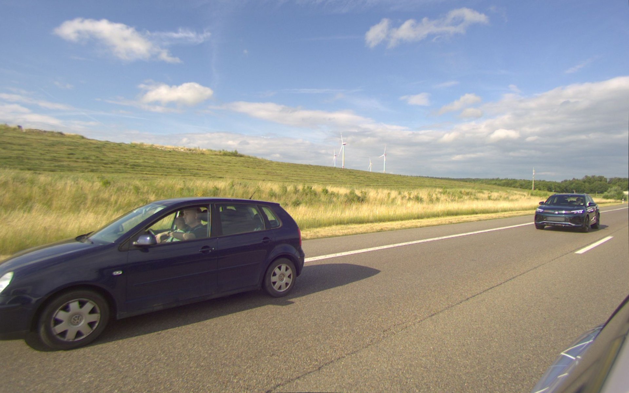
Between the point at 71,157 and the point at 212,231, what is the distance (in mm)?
42909

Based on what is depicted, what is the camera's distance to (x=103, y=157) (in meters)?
42.1

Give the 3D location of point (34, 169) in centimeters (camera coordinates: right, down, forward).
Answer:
(-2495, -201, 2941)

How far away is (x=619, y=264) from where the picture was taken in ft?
23.1

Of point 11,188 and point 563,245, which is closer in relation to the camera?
point 563,245

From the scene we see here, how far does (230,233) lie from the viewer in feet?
14.3

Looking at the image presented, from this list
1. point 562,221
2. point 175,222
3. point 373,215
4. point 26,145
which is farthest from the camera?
point 26,145

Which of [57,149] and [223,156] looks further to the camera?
[223,156]

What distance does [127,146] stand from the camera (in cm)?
6147

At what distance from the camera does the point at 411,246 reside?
932cm

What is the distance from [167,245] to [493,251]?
7.81 meters

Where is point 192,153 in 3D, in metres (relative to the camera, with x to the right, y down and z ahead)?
(-26.05, -8.35, 72.07)

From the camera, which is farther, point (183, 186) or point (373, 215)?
point (183, 186)

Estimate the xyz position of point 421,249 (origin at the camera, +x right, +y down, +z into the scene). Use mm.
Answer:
(3021, 1490, 8868)

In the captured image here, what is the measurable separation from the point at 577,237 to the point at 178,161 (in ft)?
158

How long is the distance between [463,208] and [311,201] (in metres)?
12.8

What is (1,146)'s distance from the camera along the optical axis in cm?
3851

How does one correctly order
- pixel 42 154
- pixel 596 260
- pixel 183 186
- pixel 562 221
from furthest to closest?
pixel 42 154 → pixel 183 186 → pixel 562 221 → pixel 596 260

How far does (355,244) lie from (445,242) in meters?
2.81

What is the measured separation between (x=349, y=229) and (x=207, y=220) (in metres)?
10.7

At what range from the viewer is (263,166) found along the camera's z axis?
61.4m

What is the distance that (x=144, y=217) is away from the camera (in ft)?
15.2

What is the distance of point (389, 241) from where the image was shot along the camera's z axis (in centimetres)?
1051
